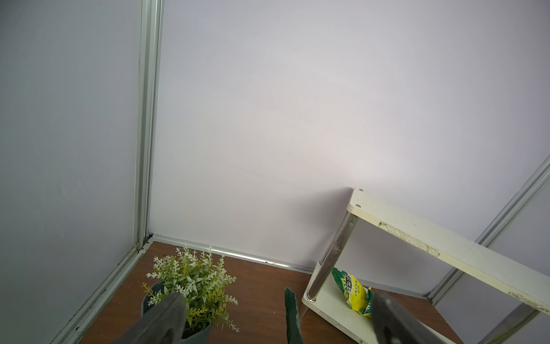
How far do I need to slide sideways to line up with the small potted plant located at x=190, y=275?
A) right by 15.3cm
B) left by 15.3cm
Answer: B
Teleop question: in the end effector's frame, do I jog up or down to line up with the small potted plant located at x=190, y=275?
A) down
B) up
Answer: A
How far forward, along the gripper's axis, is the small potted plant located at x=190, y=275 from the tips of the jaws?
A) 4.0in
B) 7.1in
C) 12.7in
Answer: B
